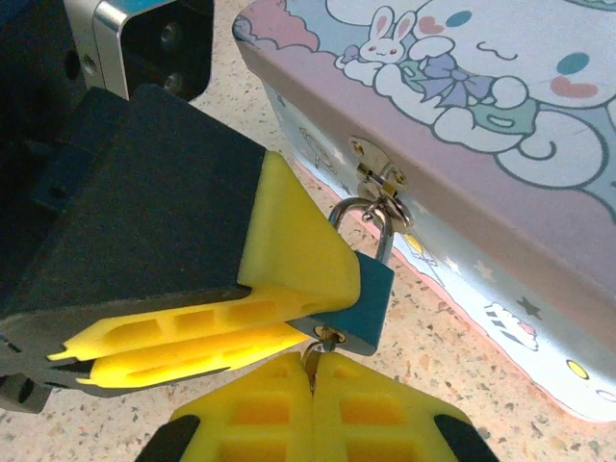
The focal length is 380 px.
Of point 20,76 and point 462,283, which sits deeper in the scene?
Answer:
point 462,283
Compared with point 83,258, is point 358,189 farther from the camera?
Answer:
yes
Tell me the distance from the viewpoint to point 438,191.
Answer:
8.7 cm
